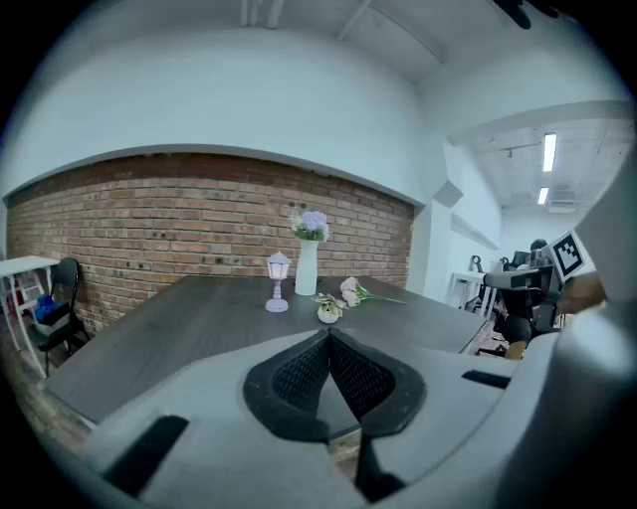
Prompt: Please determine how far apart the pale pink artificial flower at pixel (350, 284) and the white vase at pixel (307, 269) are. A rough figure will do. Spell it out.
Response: Nineteen centimetres.

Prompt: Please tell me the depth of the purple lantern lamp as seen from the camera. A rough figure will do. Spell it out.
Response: Forty-four centimetres.

